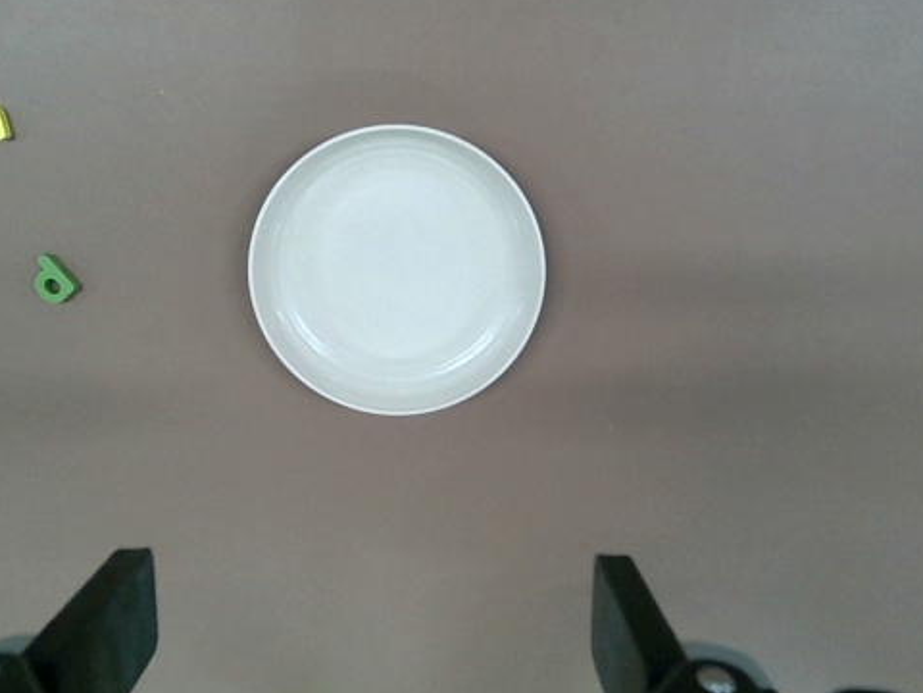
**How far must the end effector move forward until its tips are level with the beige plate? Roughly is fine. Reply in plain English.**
Something like 36 cm.

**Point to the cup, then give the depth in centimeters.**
I don't see any cup in this image.

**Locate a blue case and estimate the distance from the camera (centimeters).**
I can't spot any blue case.

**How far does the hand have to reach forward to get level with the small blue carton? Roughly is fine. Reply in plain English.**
I'd need a view that shows the small blue carton, and this one doesn't.

